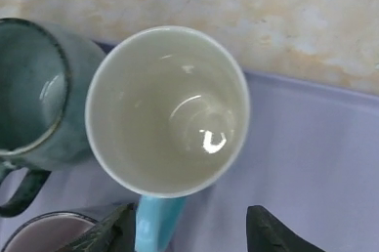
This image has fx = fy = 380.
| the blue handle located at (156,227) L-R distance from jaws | left by 0.02 m |
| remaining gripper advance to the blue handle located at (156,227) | 0.02 m |
